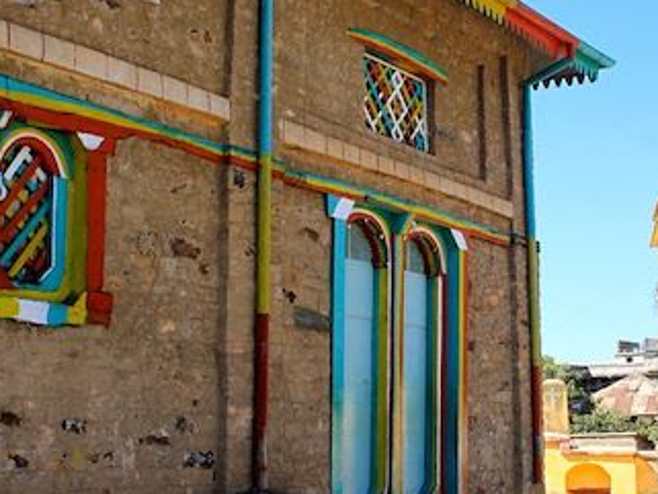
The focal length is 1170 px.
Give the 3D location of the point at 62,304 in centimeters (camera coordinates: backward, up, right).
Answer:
(-802, -38, -176)

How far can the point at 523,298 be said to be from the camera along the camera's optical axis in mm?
13287

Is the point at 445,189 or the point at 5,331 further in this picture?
the point at 445,189

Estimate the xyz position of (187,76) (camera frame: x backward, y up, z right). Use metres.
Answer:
(-9.24, 1.31, -1.08)

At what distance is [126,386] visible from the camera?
8.41 meters

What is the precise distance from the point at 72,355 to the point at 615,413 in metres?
35.7

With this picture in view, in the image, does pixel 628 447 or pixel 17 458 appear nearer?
pixel 17 458

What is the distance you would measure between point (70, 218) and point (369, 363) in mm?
3812

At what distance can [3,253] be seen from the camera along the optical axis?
7.85 metres

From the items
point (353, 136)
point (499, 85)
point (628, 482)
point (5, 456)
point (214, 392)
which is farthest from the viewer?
point (628, 482)

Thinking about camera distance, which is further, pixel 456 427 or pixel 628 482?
pixel 628 482

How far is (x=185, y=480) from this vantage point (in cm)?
874

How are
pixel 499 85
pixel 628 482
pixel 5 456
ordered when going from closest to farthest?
pixel 5 456 → pixel 499 85 → pixel 628 482

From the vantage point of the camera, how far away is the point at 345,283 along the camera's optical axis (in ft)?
35.2

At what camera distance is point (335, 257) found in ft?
34.4

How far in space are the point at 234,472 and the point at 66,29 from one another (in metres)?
3.49

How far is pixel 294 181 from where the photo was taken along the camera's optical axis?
10.1 m

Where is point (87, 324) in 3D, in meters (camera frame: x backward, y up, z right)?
(-8.16, -0.53, -1.63)

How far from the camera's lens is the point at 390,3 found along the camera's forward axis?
38.5 feet

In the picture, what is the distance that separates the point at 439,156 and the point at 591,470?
20.5 metres

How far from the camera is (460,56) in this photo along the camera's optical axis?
12868 mm

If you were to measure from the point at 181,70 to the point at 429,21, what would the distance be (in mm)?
3937

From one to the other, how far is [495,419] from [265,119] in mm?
4675
